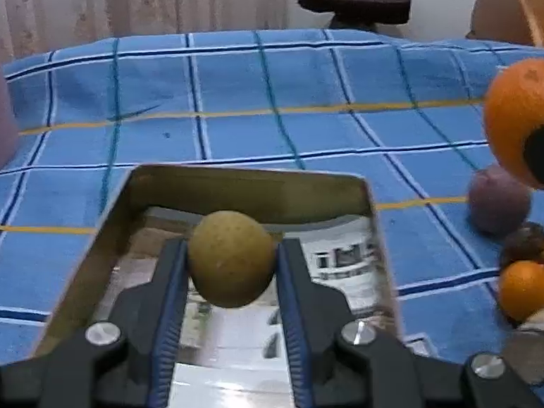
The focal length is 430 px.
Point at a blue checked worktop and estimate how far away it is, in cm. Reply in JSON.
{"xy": [244, 99], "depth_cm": 43.4}
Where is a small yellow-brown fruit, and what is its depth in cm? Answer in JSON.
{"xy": [232, 259], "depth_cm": 10.8}
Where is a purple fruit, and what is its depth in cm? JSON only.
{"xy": [498, 201], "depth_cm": 24.7}
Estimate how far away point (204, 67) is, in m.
0.443
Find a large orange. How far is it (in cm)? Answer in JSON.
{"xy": [526, 106], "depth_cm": 10.6}
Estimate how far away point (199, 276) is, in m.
0.110
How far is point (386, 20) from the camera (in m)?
2.001
